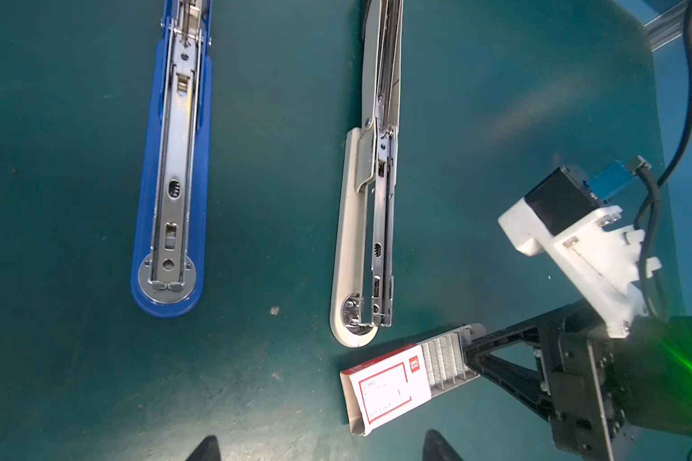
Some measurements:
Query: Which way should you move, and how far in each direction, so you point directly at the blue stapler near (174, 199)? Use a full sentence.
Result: To point right at the blue stapler near (174, 199), I need to shift 72 millimetres left and 45 millimetres up.
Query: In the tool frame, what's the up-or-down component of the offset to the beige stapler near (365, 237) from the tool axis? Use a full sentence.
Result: On the wrist cam picture, the beige stapler near (365, 237) is away from where the fingers aim, vertically, by 5 millimetres up.
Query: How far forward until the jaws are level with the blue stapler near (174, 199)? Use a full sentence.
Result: For the fingertips to be even with the blue stapler near (174, 199), the arm must advance 90 millimetres.
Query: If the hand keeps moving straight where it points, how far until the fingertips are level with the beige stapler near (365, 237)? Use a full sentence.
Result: Looking down the gripper's axis, the fingertips are behind the beige stapler near (365, 237) by 138 millimetres.
